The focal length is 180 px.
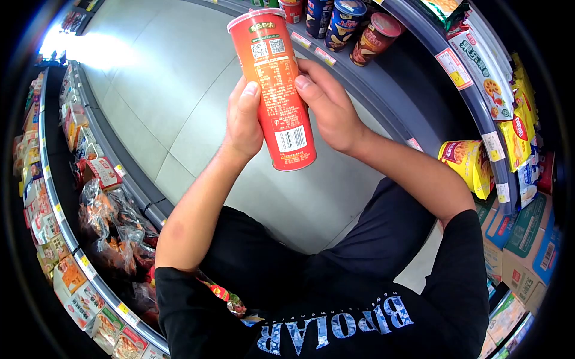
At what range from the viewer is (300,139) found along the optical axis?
224 mm

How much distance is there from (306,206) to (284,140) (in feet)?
1.703

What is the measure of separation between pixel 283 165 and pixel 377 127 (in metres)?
0.550

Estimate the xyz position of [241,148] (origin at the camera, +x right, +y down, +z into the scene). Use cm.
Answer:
(-6.0, -4.9, 23.4)

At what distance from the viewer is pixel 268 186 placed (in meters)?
0.699

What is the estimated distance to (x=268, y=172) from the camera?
69.0cm

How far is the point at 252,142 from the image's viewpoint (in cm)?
22.2

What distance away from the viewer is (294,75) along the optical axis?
182 mm

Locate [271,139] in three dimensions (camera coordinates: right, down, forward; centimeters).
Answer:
(-1.9, -5.8, 22.7)

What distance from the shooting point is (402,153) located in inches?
8.44

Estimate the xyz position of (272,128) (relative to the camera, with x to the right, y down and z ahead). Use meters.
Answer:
(-0.017, -0.068, 0.214)

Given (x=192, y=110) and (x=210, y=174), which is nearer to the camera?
(x=210, y=174)

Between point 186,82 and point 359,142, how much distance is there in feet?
2.537

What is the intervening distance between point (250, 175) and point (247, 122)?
50.9 cm

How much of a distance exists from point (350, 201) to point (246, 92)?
620 mm

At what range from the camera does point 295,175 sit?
0.692m

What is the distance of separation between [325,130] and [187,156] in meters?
0.669

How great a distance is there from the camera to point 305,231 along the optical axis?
73.2 cm

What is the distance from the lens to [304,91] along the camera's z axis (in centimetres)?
18.4

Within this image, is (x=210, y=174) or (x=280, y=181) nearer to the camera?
(x=210, y=174)
